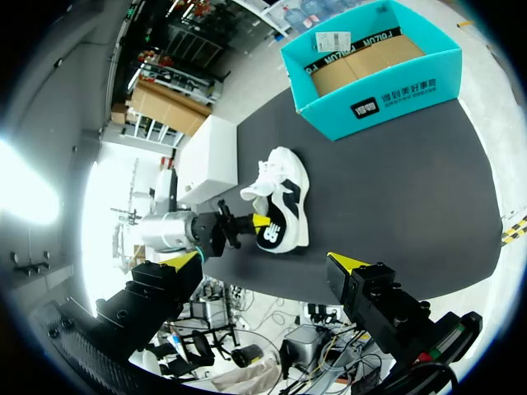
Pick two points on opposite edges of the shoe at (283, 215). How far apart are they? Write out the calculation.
Physical size ≈ 23.3 cm
Endpoints: (265, 162), (295, 247)
Apparent size = sqrt((295 - 265)^2 + (247 - 162)^2) = 90 px
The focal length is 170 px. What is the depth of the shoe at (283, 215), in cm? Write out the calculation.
Depth = focal length * physical size / apparent size = 170 * 23.3 / 90 = 44.0 cm
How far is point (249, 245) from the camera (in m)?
0.589
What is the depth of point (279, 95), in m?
0.594
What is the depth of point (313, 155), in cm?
45.8
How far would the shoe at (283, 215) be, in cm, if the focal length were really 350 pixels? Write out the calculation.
Depth = focal length * physical size / apparent size = 350 * 23.3 / 90 = 90.6 cm
